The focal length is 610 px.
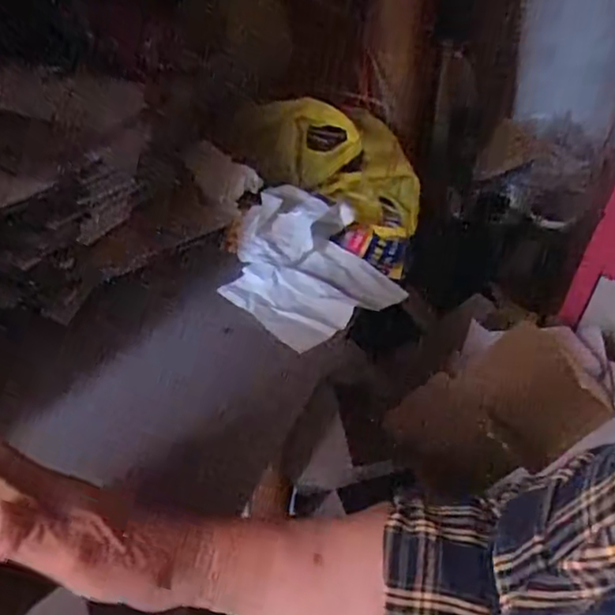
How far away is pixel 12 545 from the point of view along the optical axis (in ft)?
0.838

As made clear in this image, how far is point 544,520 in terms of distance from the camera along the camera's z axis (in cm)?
28.1

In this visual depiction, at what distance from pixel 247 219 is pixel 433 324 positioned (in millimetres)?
258

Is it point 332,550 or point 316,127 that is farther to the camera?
point 316,127

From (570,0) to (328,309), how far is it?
464 millimetres

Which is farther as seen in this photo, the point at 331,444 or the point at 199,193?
the point at 331,444

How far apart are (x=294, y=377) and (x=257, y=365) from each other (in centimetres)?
6.4

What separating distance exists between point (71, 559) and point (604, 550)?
215mm

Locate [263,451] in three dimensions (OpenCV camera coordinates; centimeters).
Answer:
(-5.7, 18.6, 78.0)

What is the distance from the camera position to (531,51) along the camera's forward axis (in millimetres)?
791

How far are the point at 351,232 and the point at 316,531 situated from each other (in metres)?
0.486

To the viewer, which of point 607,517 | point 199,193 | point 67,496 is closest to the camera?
point 607,517

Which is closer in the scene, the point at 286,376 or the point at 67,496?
the point at 67,496

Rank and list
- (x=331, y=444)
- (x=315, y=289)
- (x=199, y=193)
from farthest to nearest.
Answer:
(x=331, y=444), (x=199, y=193), (x=315, y=289)

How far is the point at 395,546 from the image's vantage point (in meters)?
0.310

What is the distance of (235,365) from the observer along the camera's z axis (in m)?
0.729

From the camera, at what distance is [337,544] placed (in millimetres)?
312

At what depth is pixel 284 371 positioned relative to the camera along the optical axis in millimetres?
757

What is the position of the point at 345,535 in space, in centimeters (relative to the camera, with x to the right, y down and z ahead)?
(2.0, 12.1, 31.6)

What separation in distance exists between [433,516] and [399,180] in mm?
580

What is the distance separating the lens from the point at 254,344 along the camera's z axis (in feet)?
2.359

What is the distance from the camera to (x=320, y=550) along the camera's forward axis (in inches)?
12.16

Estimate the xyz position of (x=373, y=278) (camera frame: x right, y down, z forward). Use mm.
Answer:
(72, -32, 675)
